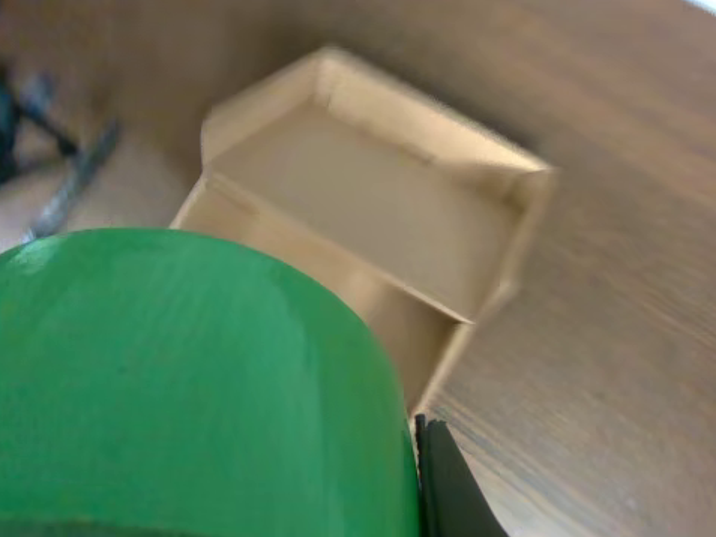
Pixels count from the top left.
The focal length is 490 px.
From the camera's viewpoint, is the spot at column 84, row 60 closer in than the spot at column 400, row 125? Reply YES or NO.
NO
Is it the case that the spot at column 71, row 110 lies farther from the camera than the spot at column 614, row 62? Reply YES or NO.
YES
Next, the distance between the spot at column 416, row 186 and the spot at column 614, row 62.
Around 20.3 cm, point to point.
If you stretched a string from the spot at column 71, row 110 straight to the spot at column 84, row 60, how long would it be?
It comes to 4.6 cm.
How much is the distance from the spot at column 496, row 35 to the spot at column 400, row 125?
12.1 cm or so.
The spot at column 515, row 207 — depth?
It's roughly 36.8 cm from the lens.
